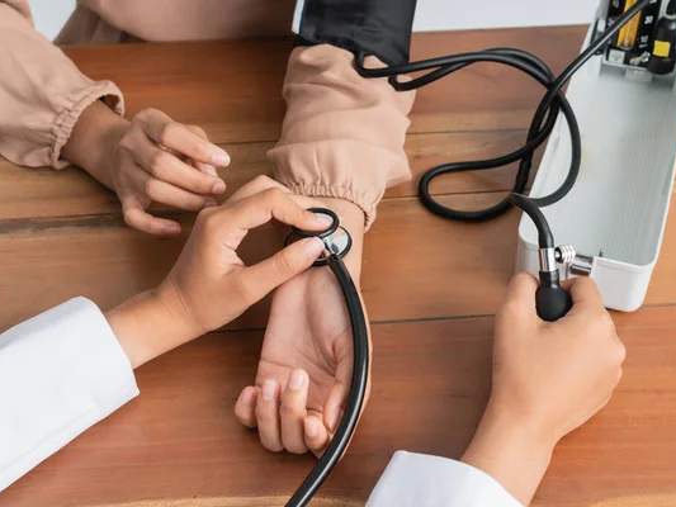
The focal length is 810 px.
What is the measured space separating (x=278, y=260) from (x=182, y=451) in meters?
0.16

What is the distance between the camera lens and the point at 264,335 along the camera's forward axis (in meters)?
0.65

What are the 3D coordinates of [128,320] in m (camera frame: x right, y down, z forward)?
(-0.17, 0.05, 0.64)

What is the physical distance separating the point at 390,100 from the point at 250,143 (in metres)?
0.16

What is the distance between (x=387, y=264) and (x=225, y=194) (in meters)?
0.18

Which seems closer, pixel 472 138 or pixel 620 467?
pixel 620 467

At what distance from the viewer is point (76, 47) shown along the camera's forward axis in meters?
1.01

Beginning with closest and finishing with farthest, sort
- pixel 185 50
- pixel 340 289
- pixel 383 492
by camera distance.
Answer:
pixel 383 492 < pixel 340 289 < pixel 185 50

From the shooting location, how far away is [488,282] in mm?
692

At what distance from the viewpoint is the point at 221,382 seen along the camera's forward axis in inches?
24.8

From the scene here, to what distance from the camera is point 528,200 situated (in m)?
0.62

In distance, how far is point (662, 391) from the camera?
0.60 meters

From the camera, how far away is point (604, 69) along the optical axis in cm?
84

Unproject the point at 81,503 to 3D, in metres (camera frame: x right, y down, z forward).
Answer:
(-0.18, 0.17, 0.56)

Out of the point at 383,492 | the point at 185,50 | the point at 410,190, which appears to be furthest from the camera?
the point at 185,50

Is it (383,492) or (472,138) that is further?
(472,138)

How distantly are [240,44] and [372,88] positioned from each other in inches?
10.6

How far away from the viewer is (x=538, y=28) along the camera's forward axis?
3.25ft

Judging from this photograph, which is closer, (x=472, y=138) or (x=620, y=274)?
(x=620, y=274)

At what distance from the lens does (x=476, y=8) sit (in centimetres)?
209

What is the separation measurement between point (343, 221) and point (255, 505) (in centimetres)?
26

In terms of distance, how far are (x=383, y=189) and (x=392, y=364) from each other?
0.18m

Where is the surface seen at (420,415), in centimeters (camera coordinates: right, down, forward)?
(6, 12, 60)
